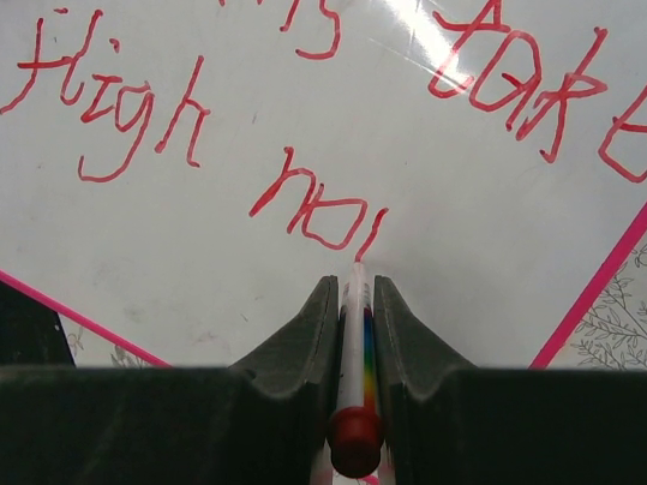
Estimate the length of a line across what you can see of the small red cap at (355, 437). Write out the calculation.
Real size ≈ 1.1 cm
Endpoints: (355, 407), (355, 477)
Apparent size = 477 − 407 = 70 px
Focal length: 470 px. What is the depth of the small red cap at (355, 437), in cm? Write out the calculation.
Distance = focal length × real size ÷ apparent size = 470 × 1.1 ÷ 70 = 7.4 cm
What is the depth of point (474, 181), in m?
0.181
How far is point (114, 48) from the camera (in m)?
0.207
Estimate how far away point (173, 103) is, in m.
0.208
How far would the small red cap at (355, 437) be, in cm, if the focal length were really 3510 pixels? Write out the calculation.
Distance = focal length × real size ÷ apparent size = 3510 × 1.1 ÷ 70 = 55.2 cm
